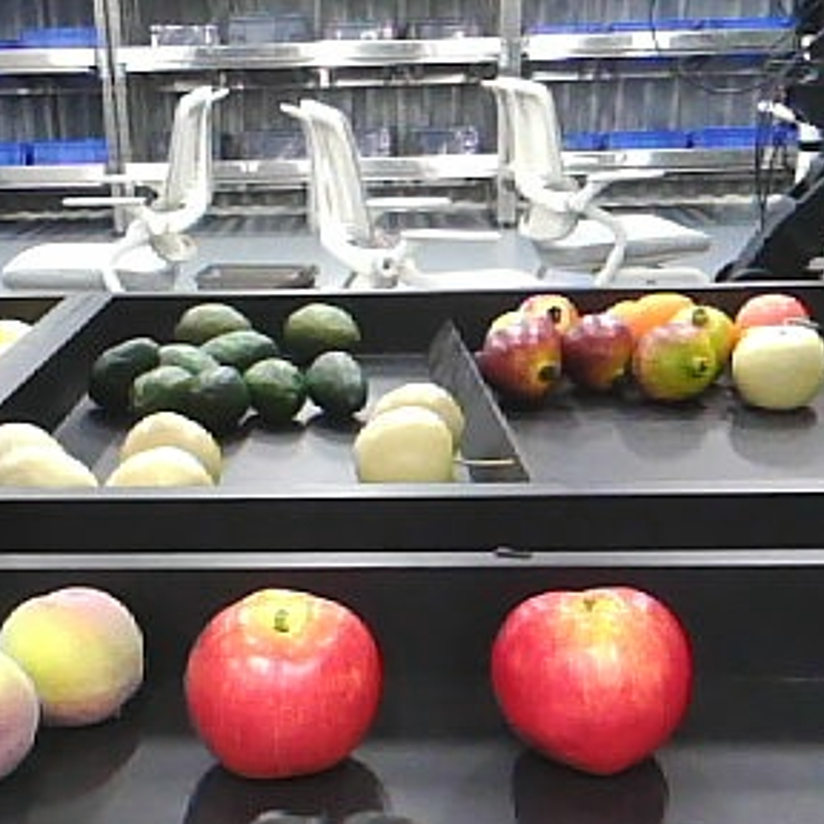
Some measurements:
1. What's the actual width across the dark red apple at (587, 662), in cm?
9.6 cm.
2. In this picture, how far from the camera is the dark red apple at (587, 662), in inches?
26.6 in.
